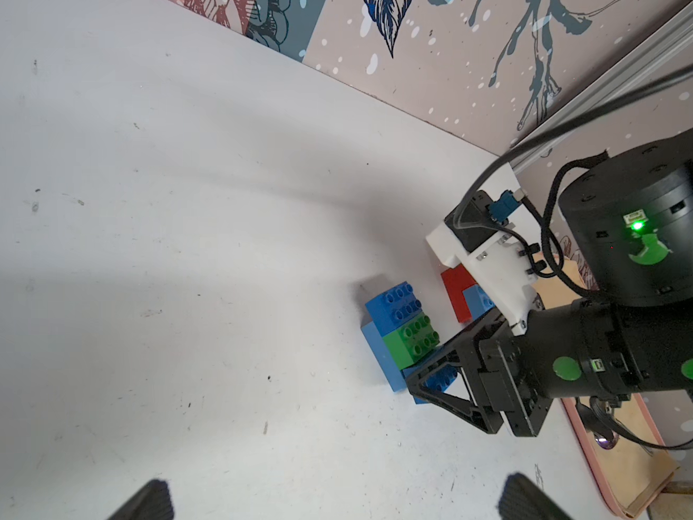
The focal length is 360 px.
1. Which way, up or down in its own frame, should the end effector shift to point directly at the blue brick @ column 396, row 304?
down
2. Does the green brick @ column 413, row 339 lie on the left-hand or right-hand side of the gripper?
right
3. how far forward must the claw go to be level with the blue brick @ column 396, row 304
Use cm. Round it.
22
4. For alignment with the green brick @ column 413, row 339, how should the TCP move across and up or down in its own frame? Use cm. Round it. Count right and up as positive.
7, -9
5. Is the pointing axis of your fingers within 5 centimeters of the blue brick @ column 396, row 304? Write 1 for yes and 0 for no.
0
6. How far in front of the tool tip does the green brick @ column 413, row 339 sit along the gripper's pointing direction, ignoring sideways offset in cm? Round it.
20
